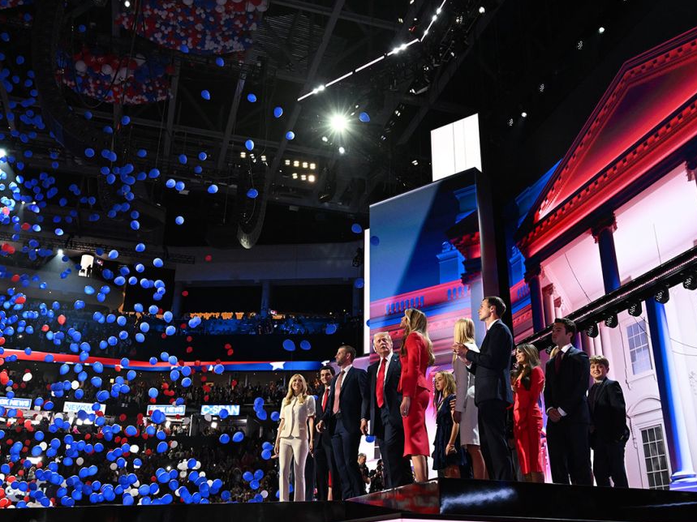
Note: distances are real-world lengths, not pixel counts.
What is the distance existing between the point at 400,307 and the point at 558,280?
8.26 feet

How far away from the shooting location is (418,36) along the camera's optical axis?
371 inches

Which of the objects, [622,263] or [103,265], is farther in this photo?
[103,265]

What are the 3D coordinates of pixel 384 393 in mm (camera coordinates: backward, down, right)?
(-4885, 997, 268)

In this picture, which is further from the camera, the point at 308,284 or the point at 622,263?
the point at 308,284

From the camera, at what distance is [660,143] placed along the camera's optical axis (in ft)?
23.7

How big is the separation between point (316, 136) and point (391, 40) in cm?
218

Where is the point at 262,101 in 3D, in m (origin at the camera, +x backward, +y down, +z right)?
(-11.78, -2.91, -1.57)

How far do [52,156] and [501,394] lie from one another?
1259 cm

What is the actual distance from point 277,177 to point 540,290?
23.5 feet

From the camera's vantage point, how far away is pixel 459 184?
9.97 meters

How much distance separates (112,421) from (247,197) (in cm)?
838

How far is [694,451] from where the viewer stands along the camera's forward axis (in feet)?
21.0

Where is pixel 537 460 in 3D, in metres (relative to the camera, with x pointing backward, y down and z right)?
(-4.76, 1.46, 1.38)

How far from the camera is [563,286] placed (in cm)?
873

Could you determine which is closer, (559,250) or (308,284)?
(559,250)

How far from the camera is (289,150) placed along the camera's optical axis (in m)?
13.9

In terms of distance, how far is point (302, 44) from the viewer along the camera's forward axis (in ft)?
36.0

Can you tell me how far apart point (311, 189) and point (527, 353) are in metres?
10.6

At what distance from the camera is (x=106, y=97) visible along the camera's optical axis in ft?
37.2

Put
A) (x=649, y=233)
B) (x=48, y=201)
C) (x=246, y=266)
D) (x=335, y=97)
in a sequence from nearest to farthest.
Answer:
(x=649, y=233)
(x=335, y=97)
(x=48, y=201)
(x=246, y=266)

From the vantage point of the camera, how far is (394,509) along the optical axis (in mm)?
3313

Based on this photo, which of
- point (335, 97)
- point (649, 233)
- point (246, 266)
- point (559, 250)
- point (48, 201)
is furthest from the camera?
point (246, 266)
